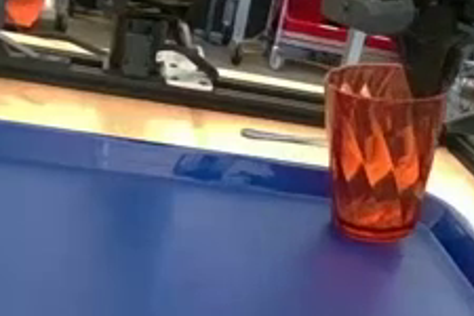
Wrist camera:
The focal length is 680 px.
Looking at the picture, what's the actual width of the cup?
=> I'd estimate 7.5 cm.
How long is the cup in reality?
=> About 13.1 cm.
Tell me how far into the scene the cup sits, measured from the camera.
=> Close to 47.0 cm.
